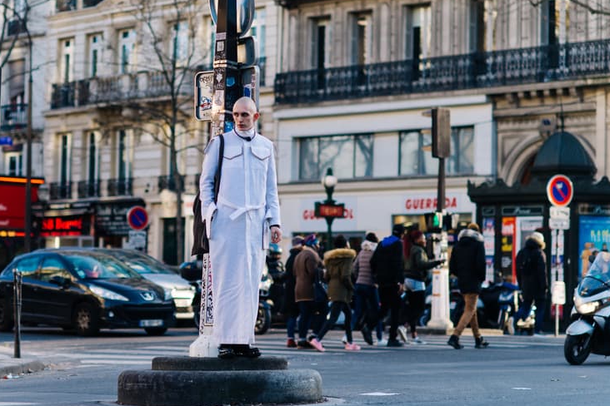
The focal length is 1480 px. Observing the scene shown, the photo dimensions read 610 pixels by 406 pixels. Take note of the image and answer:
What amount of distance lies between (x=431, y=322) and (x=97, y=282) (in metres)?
6.10

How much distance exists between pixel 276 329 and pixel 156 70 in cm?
1842

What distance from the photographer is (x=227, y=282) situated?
11156 mm

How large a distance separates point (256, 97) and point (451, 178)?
29.8 m

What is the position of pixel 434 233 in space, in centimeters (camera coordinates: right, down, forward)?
(240, 56, 2753)

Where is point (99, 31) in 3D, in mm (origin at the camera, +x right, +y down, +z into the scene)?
(-7460, -6249, 53816)

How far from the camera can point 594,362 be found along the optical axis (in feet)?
60.1

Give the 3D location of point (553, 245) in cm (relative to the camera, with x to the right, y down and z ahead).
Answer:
(484, 83, 2887)

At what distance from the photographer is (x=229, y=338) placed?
1117cm

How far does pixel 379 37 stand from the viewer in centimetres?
4474

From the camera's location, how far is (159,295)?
25931 millimetres

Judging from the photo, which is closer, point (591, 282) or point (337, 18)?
point (591, 282)

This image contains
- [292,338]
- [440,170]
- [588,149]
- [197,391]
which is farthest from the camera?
[588,149]

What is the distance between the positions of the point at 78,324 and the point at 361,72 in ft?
67.7

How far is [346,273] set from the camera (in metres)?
21.5

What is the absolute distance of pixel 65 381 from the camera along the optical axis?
15.5m

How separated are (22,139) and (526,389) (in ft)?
149

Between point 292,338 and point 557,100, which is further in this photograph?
point 557,100

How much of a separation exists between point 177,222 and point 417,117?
8062 millimetres

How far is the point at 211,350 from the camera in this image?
454 inches

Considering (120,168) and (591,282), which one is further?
(120,168)

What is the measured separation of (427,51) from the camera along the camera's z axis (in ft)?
143

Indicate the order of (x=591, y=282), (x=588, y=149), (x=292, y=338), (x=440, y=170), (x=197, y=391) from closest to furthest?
(x=197, y=391) < (x=591, y=282) < (x=292, y=338) < (x=440, y=170) < (x=588, y=149)
